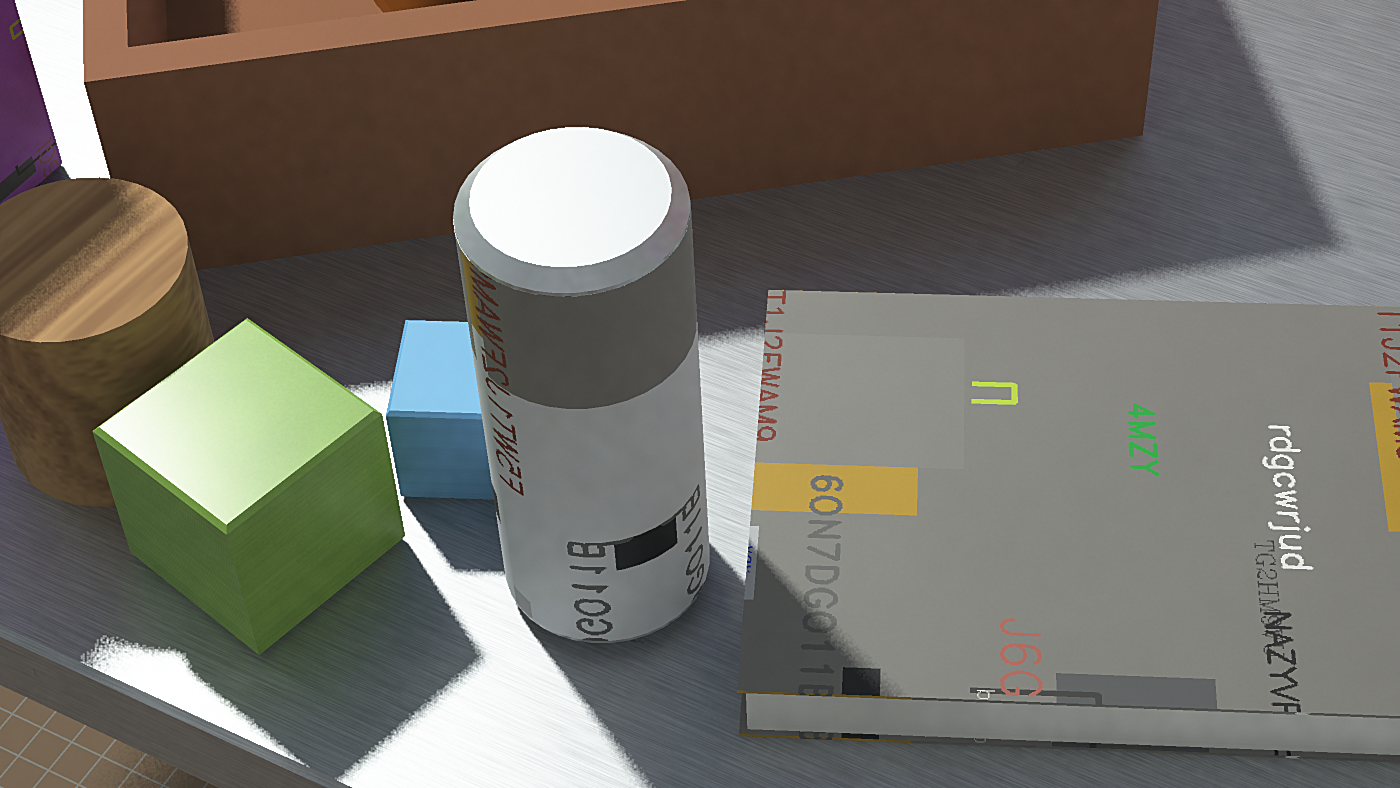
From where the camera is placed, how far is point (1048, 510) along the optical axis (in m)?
0.663

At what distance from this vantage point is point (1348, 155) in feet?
2.540

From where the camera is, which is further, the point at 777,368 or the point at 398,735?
the point at 777,368

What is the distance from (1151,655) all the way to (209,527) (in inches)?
9.05

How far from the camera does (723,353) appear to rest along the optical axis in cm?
73.0

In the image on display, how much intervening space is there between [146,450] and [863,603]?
181mm

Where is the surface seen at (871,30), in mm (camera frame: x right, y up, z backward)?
(48, 102, -735)

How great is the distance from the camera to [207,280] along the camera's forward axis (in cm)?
75.6

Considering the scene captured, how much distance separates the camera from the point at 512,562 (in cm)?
65.3

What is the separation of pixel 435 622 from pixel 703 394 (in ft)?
0.338

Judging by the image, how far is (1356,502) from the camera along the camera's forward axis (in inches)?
26.01

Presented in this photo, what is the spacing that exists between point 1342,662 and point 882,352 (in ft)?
0.489

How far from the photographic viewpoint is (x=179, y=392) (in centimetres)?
65.7

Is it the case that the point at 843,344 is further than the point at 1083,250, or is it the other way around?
the point at 1083,250

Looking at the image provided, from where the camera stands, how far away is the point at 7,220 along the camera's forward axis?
683 mm

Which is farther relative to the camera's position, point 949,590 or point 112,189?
point 112,189

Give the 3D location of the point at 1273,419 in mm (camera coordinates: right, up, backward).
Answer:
(149, -7, -680)
